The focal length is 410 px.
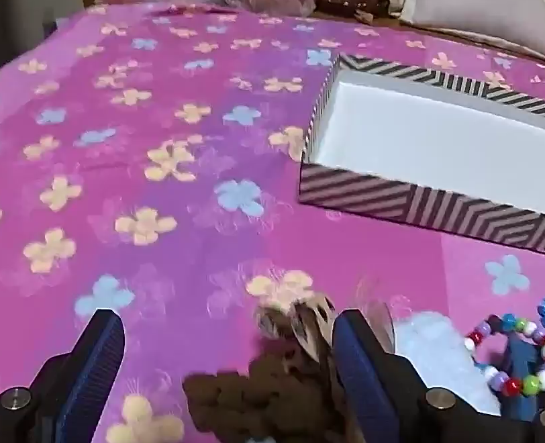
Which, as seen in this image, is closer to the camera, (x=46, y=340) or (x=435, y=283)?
(x=46, y=340)

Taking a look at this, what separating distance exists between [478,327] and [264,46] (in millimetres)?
491

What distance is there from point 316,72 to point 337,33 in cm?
19.3

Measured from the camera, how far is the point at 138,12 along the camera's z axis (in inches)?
26.85

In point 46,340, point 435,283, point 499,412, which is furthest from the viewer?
point 435,283

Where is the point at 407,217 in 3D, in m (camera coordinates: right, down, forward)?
(0.098, -0.002, 0.289)

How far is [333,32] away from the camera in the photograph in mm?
641

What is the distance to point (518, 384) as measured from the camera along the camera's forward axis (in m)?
0.161

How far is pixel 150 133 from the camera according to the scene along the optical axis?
1.247ft

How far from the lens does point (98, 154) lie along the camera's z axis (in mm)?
354

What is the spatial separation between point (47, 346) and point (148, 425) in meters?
0.081

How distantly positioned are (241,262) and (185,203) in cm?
7.2

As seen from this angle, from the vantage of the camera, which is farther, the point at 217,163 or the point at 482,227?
the point at 217,163

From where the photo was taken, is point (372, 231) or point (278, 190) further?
point (278, 190)

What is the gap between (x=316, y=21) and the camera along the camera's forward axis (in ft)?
2.242

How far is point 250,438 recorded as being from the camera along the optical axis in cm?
18.0

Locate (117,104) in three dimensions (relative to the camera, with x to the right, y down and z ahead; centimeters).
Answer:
(-17.4, -13.3, 43.2)

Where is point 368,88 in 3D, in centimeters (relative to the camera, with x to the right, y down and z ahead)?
(11.1, -14.8, 44.2)

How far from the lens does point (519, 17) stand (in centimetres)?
75.7

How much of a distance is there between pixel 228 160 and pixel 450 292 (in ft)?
0.680

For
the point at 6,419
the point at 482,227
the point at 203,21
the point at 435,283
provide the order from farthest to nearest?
1. the point at 203,21
2. the point at 482,227
3. the point at 435,283
4. the point at 6,419

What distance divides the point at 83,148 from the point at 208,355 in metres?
0.253

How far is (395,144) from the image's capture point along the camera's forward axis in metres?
0.367
